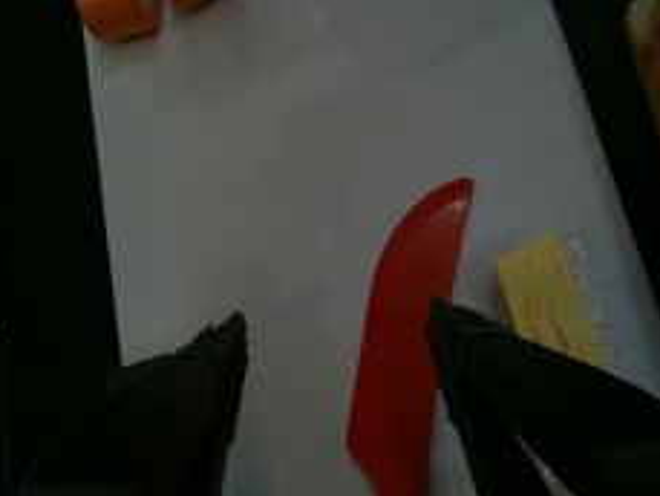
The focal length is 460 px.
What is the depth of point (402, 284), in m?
0.222
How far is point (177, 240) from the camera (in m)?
0.277
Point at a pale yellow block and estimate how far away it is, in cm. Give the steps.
Location: (554, 295)
Opposite edges: (509, 320), (598, 296)
Size in the image = √((598 - 509)² + (320 - 296)²) = 92 px
True size ≈ 3.6 cm
Depth = focal length · true size / size in the image = 460 · 3.6 / 92 = 18.0 cm
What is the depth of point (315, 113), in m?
0.256
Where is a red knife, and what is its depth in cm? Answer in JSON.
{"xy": [399, 396], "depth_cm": 21.6}
